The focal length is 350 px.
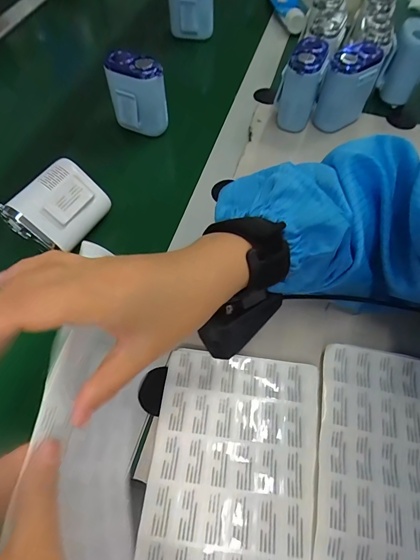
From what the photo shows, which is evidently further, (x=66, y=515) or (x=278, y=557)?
(x=278, y=557)

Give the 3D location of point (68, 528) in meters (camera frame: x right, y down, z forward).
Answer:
(-0.076, 0.132, 0.188)

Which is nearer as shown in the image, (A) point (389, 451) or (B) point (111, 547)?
(B) point (111, 547)

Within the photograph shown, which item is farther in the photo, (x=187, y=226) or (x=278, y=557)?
(x=187, y=226)

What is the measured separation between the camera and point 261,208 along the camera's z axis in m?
0.233

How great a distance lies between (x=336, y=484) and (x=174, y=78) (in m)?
1.066

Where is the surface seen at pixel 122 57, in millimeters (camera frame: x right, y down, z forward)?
(-100, -255, 399)

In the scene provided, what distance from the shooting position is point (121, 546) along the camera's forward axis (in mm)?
210

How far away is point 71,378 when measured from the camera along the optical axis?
0.198 metres

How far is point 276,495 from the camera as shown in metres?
0.244

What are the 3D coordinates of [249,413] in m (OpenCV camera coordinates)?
(0.031, 0.103, 0.271)

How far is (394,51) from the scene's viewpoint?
455 millimetres

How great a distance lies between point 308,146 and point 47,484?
45.0 cm

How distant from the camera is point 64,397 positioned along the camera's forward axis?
7.46 inches

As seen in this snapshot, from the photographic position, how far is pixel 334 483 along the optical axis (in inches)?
9.53

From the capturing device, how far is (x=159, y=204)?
83.0 centimetres

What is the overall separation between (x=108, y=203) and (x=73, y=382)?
0.711 feet

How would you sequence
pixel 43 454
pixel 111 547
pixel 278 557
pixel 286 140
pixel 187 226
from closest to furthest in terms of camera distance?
pixel 43 454
pixel 111 547
pixel 278 557
pixel 286 140
pixel 187 226

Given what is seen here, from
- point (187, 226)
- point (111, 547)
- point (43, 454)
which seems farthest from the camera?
point (187, 226)

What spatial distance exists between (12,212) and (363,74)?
403 mm

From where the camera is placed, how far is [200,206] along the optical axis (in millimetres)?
508

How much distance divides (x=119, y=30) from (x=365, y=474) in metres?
1.063

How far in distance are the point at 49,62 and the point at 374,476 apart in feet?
3.833
